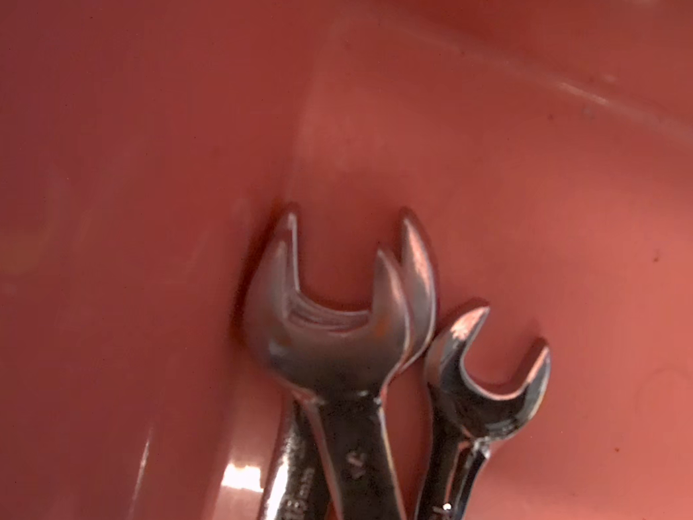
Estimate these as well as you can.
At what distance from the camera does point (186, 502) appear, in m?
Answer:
about 0.091 m
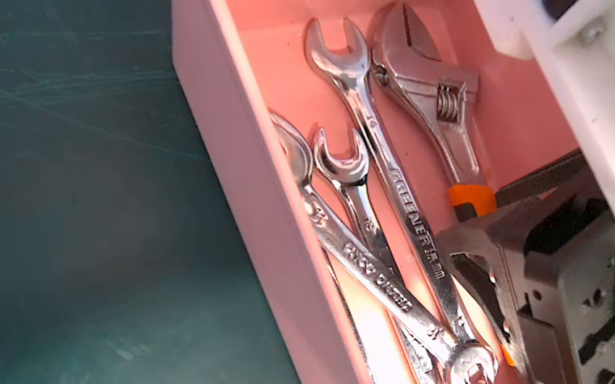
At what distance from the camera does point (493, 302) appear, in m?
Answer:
about 0.200 m
